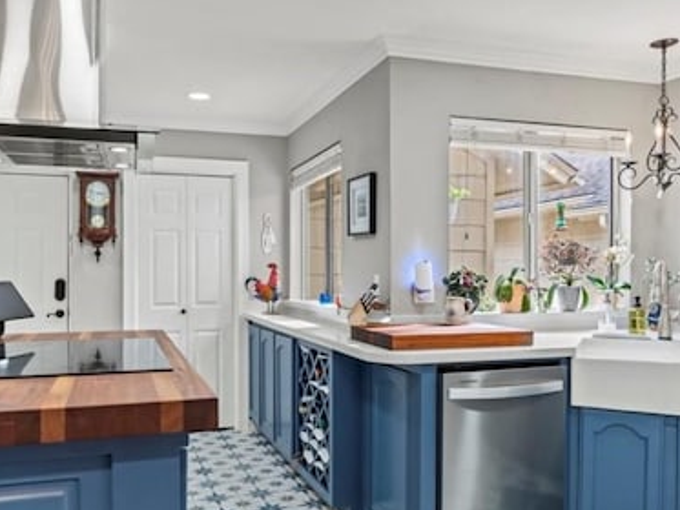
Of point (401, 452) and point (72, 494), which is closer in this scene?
point (72, 494)

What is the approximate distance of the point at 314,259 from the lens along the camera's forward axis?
4898 mm

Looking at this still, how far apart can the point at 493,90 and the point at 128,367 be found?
246cm

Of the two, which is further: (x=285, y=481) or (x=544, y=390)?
(x=285, y=481)

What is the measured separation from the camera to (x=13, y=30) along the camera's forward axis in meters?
2.11

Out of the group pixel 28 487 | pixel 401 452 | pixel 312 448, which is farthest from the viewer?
pixel 312 448

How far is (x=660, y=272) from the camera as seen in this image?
120 inches

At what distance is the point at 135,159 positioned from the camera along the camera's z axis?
231cm

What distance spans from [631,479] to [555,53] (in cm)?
214

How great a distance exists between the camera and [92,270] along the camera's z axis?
4.82 metres

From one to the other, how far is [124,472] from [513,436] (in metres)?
1.78

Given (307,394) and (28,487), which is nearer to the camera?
(28,487)

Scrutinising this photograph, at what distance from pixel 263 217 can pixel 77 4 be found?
9.87ft

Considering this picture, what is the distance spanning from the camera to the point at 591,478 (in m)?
2.70

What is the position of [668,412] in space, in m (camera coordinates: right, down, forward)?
(1.30, 0.63, 2.57)

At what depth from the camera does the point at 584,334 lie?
3.37 meters

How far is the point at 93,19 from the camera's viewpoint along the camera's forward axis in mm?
2185

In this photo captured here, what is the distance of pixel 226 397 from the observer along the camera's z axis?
4.97 metres

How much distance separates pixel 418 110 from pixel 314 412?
65.3 inches

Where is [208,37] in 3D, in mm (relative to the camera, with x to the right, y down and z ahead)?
(-653, -1073, 3248)

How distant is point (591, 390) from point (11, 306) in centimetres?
244

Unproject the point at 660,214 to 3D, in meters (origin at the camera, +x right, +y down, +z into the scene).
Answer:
(1.81, -0.22, 3.74)

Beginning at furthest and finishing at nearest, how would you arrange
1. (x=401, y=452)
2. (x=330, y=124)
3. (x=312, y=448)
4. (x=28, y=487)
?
(x=330, y=124), (x=312, y=448), (x=401, y=452), (x=28, y=487)
